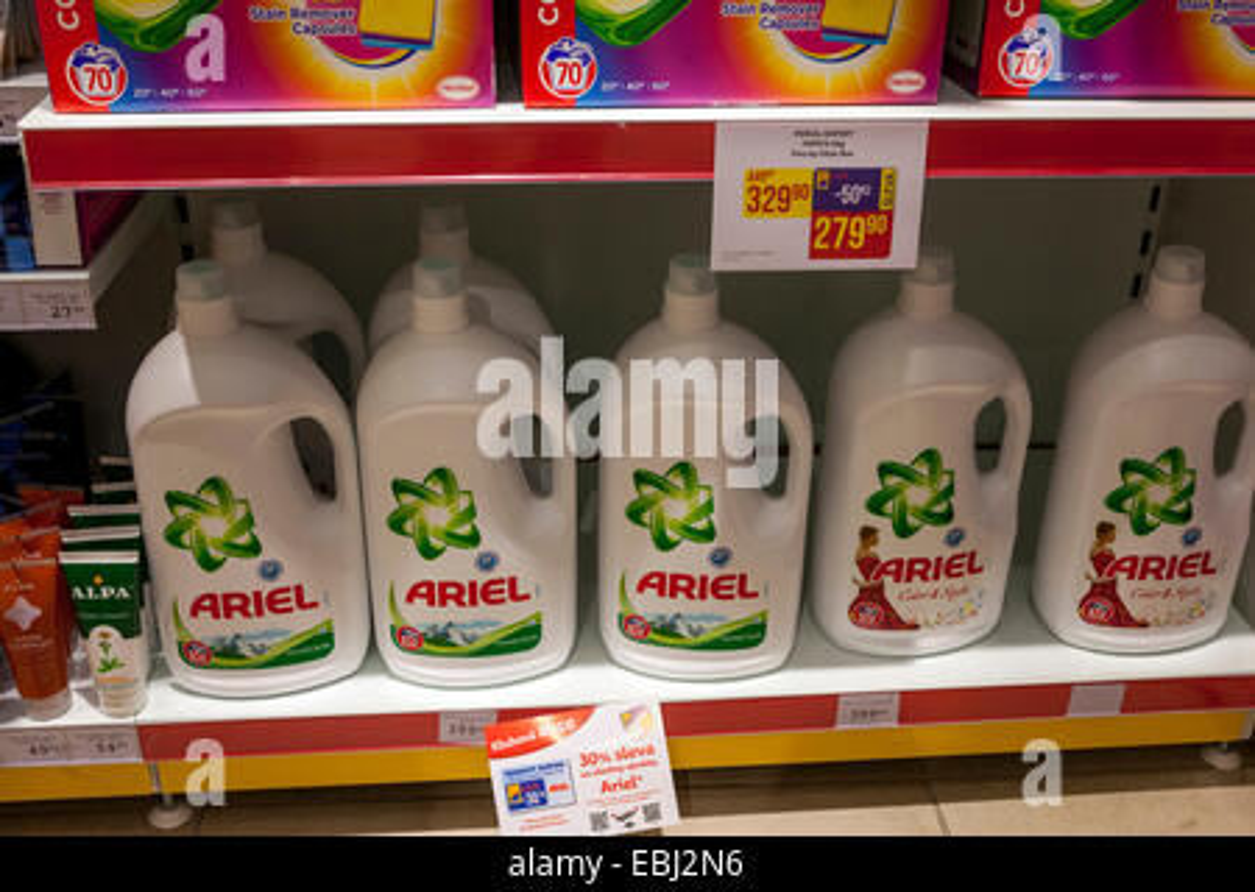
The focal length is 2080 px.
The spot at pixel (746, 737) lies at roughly 170.8 centimetres from the camera.
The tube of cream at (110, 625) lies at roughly 161.6 centimetres from the camera.
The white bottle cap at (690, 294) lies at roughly 156.7 centimetres from the camera.
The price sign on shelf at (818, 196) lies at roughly 144.3 centimetres from the camera.
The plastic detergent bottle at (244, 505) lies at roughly 159.7 centimetres from the camera.
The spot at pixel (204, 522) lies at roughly 159.9 centimetres from the camera.
